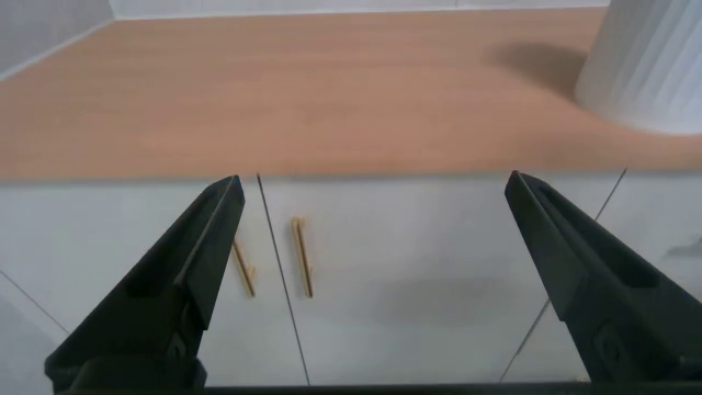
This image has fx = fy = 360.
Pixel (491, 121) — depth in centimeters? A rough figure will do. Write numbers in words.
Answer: Forty-one centimetres.
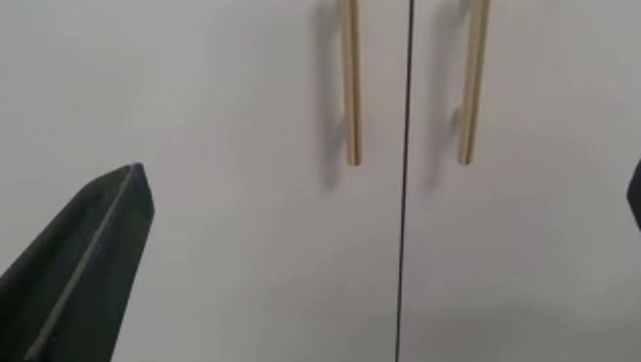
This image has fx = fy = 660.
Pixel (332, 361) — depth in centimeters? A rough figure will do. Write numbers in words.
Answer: Sixty-eight centimetres.
